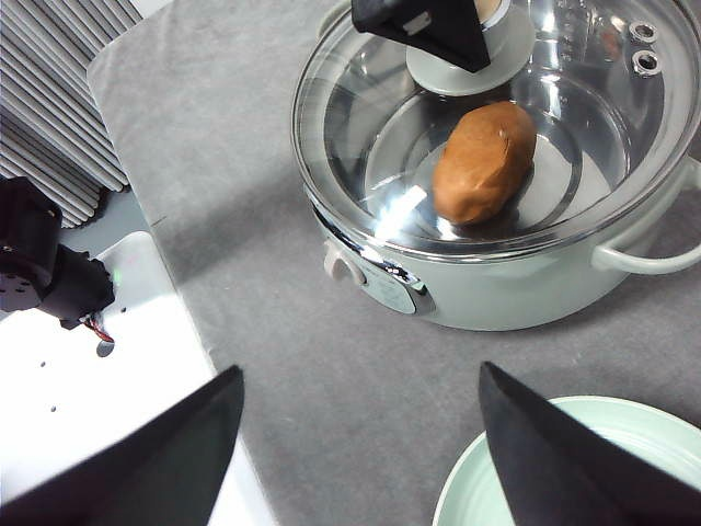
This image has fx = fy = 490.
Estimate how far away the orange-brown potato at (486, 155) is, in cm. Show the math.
Physical size ≈ 8.8 cm
Edges: (451, 220), (515, 105)
Apparent size = sqrt((515 - 451)^2 + (220 - 105)^2) = 132 px
Depth = focal length * physical size / apparent size = 490 * 8.8 / 132 = 32.7 cm
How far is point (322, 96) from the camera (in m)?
0.35
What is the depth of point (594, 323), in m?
0.36
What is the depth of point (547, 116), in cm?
38.6
